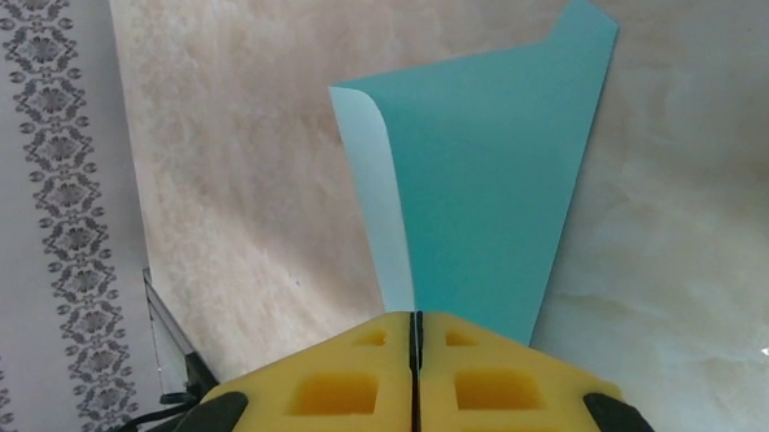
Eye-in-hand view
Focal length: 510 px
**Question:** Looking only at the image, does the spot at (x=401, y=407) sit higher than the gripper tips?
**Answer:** No.

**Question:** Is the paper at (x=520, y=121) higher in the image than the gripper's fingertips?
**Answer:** Yes.

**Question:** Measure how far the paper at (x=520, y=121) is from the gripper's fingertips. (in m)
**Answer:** About 0.055 meters.

